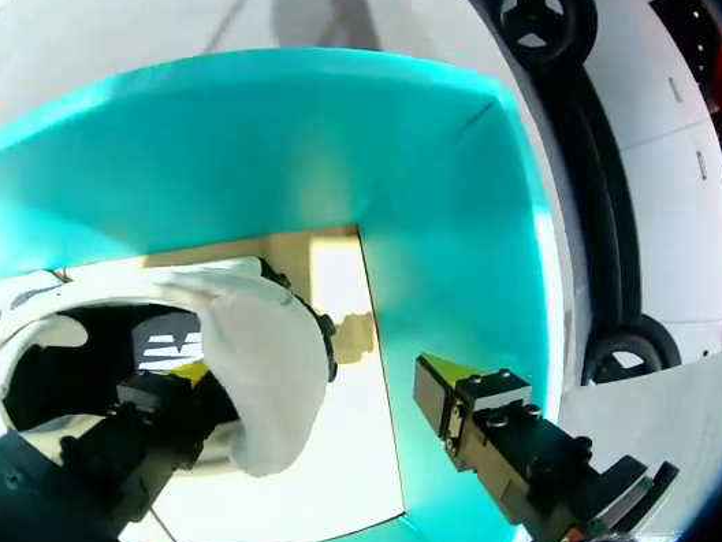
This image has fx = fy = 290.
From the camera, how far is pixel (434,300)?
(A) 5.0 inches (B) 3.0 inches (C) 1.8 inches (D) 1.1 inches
A

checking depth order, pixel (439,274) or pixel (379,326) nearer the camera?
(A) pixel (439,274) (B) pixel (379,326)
A

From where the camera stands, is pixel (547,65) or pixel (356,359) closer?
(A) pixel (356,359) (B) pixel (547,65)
A

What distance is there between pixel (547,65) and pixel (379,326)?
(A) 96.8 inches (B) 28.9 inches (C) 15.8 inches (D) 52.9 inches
A

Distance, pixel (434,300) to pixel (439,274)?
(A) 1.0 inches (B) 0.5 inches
B

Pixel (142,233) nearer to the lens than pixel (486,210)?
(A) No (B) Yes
A

